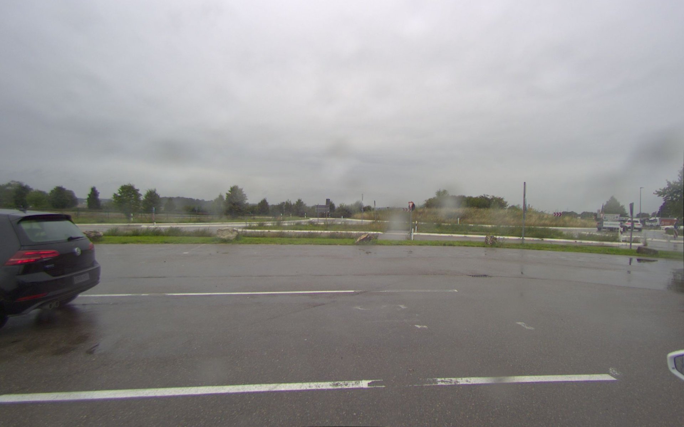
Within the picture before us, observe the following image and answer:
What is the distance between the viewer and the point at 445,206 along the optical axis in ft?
200

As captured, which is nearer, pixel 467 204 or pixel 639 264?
pixel 639 264

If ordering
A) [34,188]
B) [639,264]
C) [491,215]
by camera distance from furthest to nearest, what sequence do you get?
[34,188] → [491,215] → [639,264]

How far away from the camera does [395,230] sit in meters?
35.4

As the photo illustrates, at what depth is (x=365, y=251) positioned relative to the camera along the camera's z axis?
15.8 meters

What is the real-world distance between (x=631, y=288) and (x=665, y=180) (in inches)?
585

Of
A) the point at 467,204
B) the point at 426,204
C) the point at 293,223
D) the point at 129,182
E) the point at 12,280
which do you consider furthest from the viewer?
the point at 426,204

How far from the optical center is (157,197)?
7480 centimetres

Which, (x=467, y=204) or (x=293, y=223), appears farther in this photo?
(x=467, y=204)

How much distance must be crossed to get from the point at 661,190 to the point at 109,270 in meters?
23.3

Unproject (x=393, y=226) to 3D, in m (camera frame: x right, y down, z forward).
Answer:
(5.45, 1.17, 39.13)

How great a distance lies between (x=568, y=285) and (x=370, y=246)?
905cm

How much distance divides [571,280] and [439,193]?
65.9m

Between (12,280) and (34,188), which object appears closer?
(12,280)

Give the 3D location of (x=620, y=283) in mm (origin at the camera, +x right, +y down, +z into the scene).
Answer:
(6022, 1421, 7658)

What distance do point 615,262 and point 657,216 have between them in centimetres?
8288

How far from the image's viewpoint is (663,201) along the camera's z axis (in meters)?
18.5

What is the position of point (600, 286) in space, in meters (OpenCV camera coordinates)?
(5.37, 1.41, 7.35)

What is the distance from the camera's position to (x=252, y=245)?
43.0ft

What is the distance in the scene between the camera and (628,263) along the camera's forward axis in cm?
1063

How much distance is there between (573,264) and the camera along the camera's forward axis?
33.4ft

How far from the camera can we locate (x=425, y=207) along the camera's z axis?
6035 centimetres

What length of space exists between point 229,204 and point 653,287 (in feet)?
185
